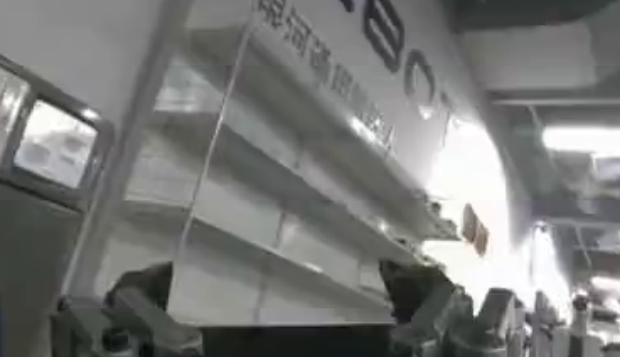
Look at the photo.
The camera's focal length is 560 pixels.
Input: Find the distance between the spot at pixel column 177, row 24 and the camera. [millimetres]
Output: 1971 millimetres or so.
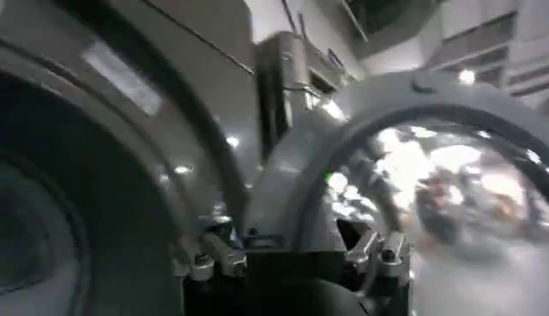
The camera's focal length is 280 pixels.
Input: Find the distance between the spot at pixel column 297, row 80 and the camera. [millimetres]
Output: 591 millimetres or so.
